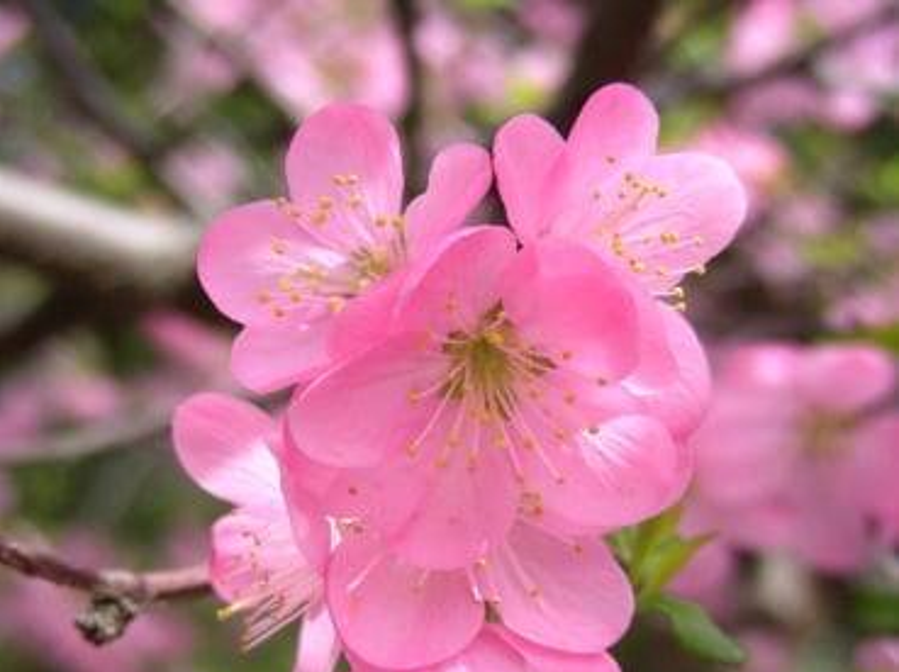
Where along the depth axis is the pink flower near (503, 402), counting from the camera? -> 182 millimeters
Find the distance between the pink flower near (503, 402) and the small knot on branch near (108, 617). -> 39 millimeters
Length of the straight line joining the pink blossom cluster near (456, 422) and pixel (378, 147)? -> 25 millimeters
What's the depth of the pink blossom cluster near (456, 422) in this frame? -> 181 millimeters
